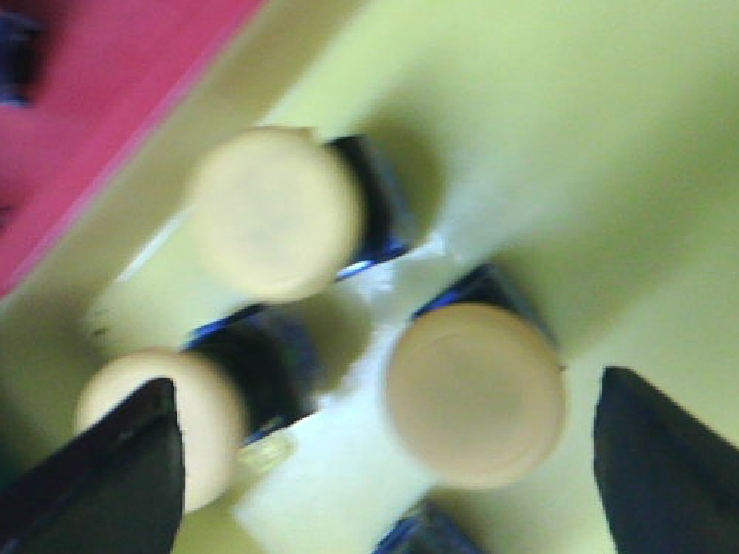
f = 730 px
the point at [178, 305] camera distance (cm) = 24.3
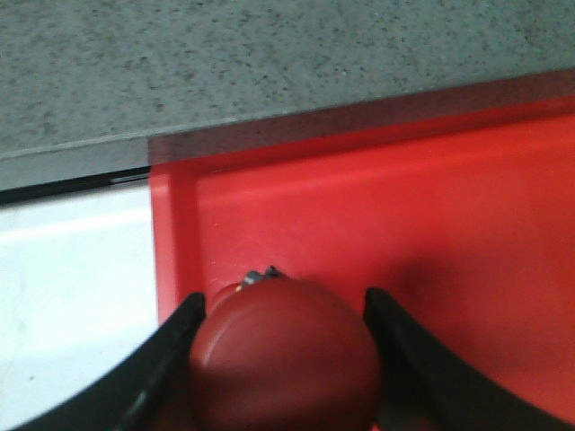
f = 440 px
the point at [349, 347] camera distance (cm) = 8.2
